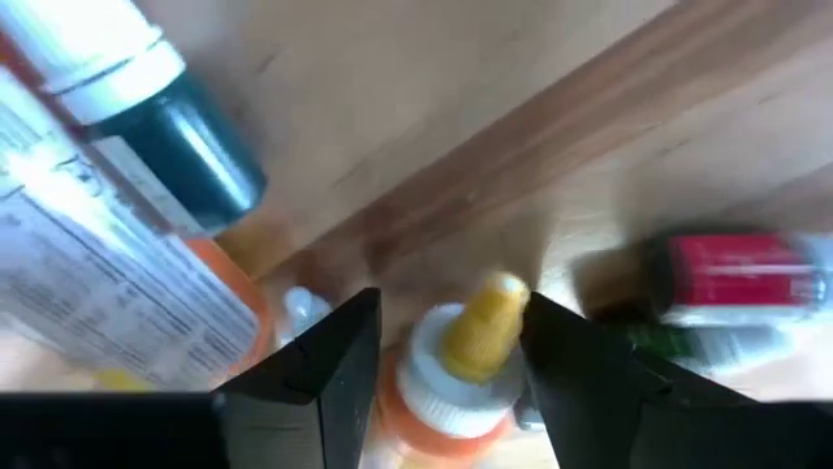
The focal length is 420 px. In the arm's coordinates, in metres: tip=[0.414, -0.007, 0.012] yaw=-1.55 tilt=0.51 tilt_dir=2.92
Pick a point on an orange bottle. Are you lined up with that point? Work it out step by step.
Orange bottle: at (449, 371)
Where the gripper would land: (458, 311)
Offset right in the picture ≈ -0.001 m
Offset up in the picture ≈ 0.002 m
Picture right, in the arm's axes = (cos(yaw), sin(yaw)) = (cos(-1.55), sin(-1.55)) = (0.021, -1.000)
Picture up, in the arm's axes = (-sin(yaw), cos(yaw)) = (1.000, 0.021)
Move = offset right · picture right + offset up · picture up = -0.001 · (0.021, -1.000) + 0.002 · (1.000, 0.021) = (0.002, 0.001) m
Goal = tip + move = (0.414, -0.007) + (0.002, 0.001) = (0.416, -0.006) m
Length of the move = √(0.002² + 0.001²) = 0.002 m
Lined up (within 0.02 m)? 0.002 < 0.02, so yes
